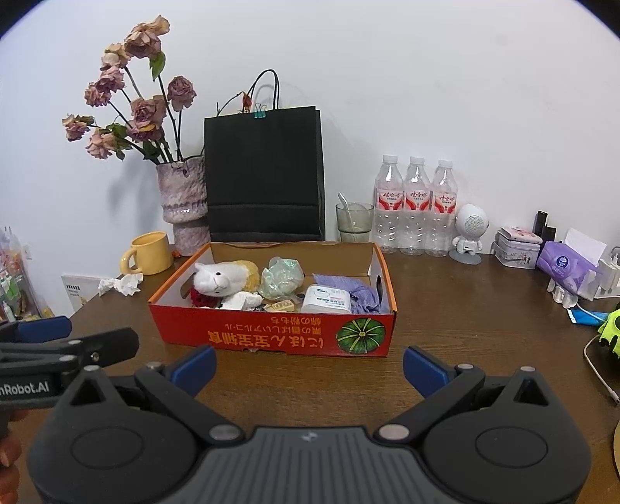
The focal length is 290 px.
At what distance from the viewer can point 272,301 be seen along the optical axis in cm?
47.8

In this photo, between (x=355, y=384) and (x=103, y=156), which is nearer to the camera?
(x=355, y=384)

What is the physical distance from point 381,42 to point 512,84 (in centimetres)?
32.9

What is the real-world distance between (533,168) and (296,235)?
624 millimetres

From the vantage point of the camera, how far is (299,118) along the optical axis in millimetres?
490

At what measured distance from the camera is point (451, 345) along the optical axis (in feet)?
1.201

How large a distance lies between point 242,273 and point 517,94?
742mm

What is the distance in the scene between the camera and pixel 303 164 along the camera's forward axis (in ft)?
1.734

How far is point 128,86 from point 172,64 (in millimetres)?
172

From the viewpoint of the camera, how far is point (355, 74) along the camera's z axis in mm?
517

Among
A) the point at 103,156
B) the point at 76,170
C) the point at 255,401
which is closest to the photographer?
the point at 255,401

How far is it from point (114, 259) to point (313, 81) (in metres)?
0.885

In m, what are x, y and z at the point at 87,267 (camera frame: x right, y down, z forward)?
(-0.923, -0.048, 0.927)

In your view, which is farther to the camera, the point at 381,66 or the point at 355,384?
the point at 381,66

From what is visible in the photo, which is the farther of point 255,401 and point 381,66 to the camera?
point 381,66

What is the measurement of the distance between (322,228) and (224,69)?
475mm

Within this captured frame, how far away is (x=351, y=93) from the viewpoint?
1.777ft

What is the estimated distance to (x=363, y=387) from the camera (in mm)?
316

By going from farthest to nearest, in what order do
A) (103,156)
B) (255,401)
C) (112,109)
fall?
(112,109) > (103,156) > (255,401)

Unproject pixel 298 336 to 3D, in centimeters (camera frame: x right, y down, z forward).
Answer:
(-1.5, 7.0, 34.8)

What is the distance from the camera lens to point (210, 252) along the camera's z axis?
549 mm

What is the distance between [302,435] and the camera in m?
0.055

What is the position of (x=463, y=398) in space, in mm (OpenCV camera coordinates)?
(43, 34, 68)
